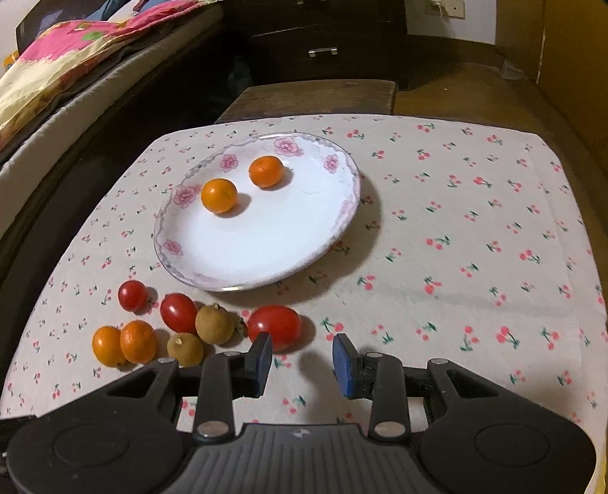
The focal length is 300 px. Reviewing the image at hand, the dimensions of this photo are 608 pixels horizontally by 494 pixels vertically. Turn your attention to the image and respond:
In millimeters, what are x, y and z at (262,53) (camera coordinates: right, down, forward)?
(-140, -679, 889)

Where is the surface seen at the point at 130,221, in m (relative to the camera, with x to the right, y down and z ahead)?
(-0.212, -0.035, 0.326)

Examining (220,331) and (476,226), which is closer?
(220,331)

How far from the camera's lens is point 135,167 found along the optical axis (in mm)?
410

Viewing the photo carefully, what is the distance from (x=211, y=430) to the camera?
54 mm

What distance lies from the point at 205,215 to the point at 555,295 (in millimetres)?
322

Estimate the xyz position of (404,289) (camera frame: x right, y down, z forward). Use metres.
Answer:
(0.072, 0.030, 0.208)

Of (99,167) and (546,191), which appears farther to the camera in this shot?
(99,167)

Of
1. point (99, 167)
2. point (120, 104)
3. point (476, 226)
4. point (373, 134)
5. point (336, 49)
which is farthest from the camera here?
point (336, 49)

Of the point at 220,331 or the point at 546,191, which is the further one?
the point at 546,191

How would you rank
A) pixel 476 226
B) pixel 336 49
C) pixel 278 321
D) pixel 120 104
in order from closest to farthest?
pixel 278 321, pixel 476 226, pixel 120 104, pixel 336 49

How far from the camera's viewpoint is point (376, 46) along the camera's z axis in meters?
0.808

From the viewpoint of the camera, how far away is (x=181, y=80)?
0.630 meters

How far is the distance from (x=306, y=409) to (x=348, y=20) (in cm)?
101.5

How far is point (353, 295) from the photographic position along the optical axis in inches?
8.40

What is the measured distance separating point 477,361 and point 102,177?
0.574 meters

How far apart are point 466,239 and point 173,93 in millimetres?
696

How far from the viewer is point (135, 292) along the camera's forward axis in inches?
9.25

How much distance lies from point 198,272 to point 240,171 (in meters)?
0.132

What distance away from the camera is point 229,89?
86.0 cm

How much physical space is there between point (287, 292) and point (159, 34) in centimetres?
72.2

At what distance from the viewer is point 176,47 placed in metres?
0.581

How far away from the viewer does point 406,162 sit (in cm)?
28.8
